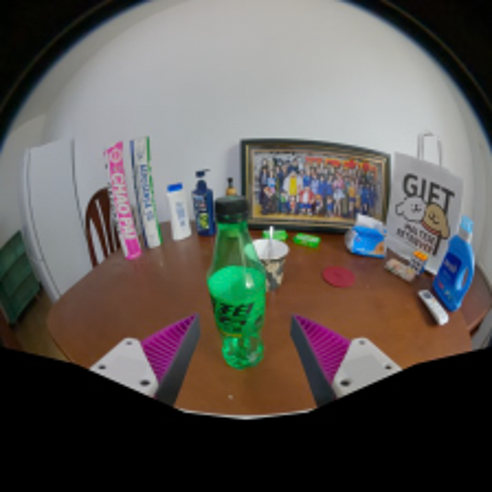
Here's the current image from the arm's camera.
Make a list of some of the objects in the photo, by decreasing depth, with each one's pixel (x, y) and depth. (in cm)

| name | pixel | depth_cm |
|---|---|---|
| wooden chair | [97, 211] | 79.7 |
| framed group photo | [297, 185] | 67.8 |
| blue detergent bottle | [203, 196] | 64.3 |
| white lotion bottle | [176, 198] | 63.1 |
| pink box | [128, 236] | 53.9 |
| blue tissue pack | [361, 240] | 53.4 |
| red round coaster | [337, 275] | 45.9 |
| paper cup | [273, 260] | 37.7 |
| green plastic bottle | [236, 277] | 18.0 |

